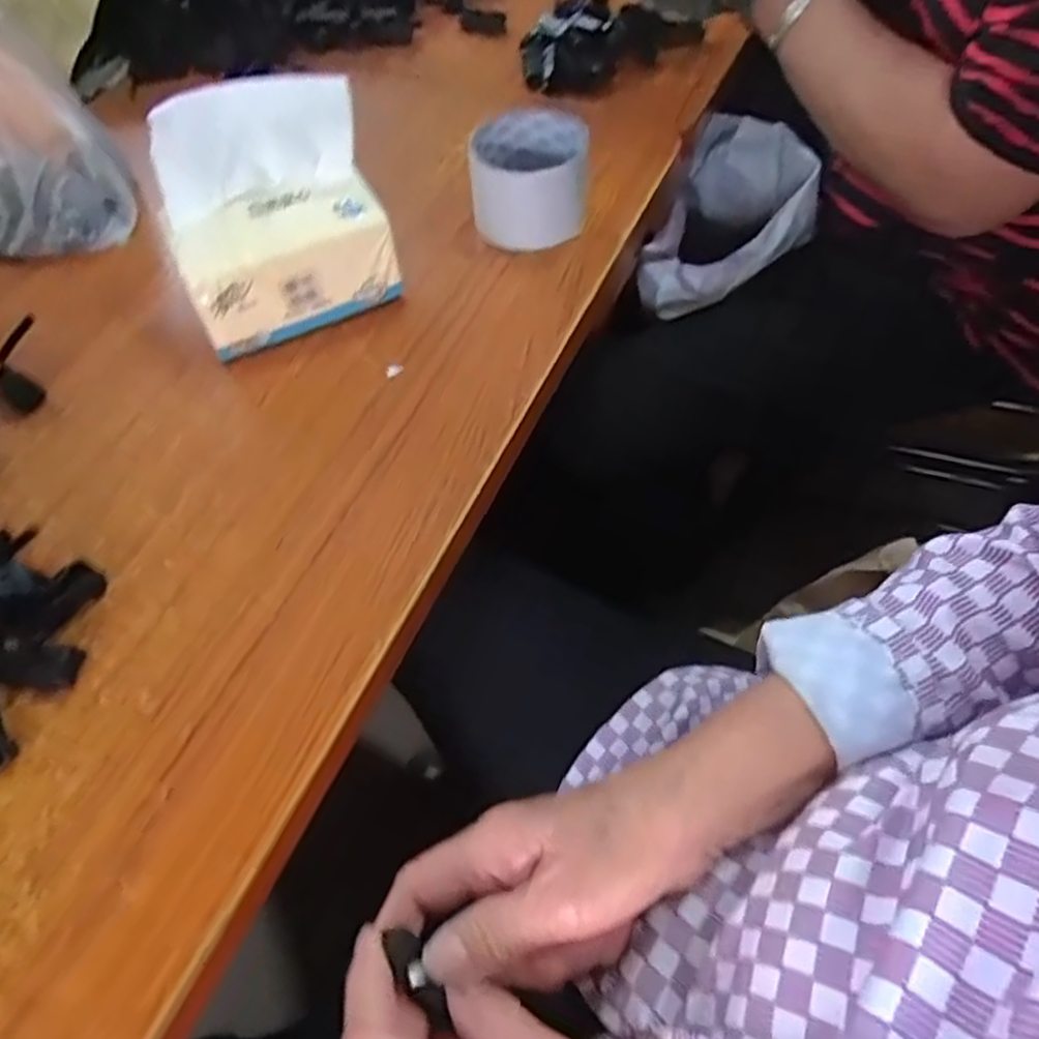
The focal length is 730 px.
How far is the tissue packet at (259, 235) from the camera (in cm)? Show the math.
Endpoints: (231, 79), (305, 335)
Physical size ≈ 17.1 cm
Size in pixels = √((305 − 231)² + (335 − 79)²) = 266 px
Depth = focal length × physical size / size in pixels = 730 × 17.1 / 266 = 46.9 cm
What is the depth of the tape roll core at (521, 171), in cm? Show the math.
Endpoints: (527, 108), (527, 251)
Physical size ≈ 10.6 cm
Size in pixels = 251 − 108 = 143 px
Depth = focal length × physical size / size in pixels = 730 × 10.6 / 143 = 54.1 cm
